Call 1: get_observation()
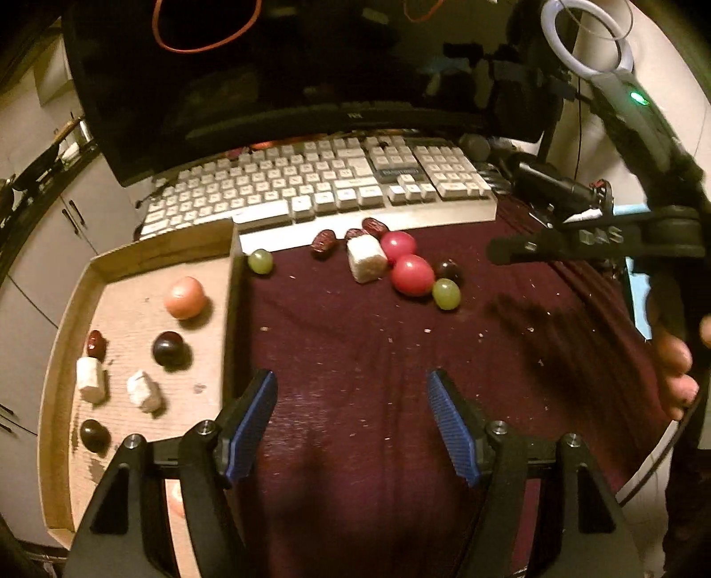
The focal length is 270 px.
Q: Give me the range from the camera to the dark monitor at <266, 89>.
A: 248 millimetres.
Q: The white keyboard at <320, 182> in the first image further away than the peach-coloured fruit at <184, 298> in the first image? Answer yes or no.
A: Yes.
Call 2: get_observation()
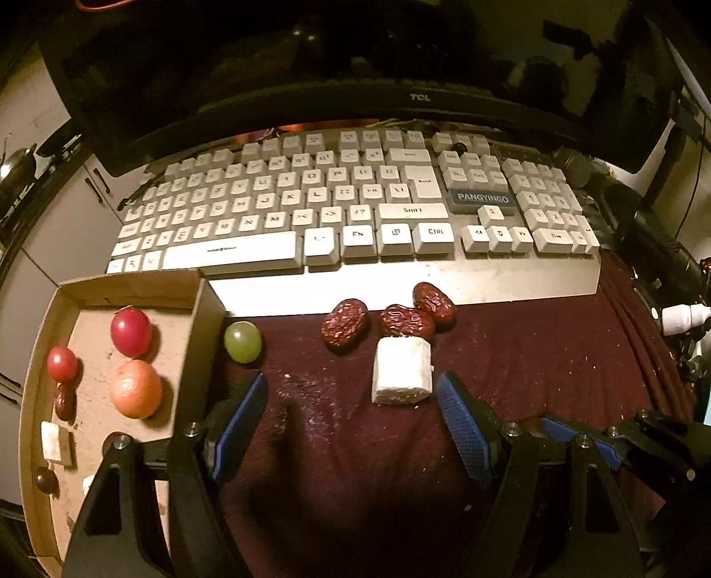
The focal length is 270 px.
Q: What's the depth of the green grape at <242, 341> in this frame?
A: 139 millimetres.
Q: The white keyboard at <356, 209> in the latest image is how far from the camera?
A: 171 millimetres.
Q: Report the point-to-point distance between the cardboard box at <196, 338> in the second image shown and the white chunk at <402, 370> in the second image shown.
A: 102 millimetres.
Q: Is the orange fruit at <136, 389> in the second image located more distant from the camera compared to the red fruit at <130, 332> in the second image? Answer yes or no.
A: No.
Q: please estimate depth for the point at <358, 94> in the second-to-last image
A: 281 millimetres.
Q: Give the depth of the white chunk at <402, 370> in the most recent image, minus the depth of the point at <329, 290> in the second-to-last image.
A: -108 millimetres.
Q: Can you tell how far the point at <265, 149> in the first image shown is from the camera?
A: 304 millimetres.
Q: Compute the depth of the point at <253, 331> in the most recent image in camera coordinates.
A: 144 millimetres.
